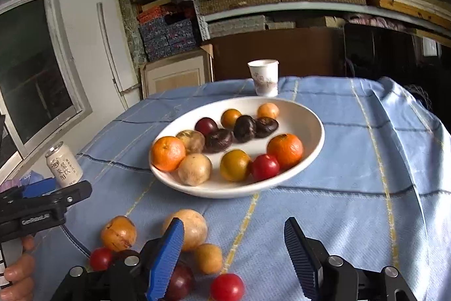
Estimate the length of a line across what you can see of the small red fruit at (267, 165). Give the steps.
Physical size ≈ 3.1 cm
Endpoints: (251, 170), (278, 162)
Apparent size = sqrt((278 - 251)^2 + (170 - 162)^2) = 28 px
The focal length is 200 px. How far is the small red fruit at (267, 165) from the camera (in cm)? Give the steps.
Depth = focal length * physical size / apparent size = 200 * 3.1 / 28 = 22.1 cm
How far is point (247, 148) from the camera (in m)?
0.299
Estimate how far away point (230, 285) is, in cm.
13.8
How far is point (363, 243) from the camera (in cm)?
15.7
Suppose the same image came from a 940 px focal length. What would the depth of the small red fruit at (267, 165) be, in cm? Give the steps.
Depth = focal length * physical size / apparent size = 940 * 3.1 / 28 = 104.1 cm
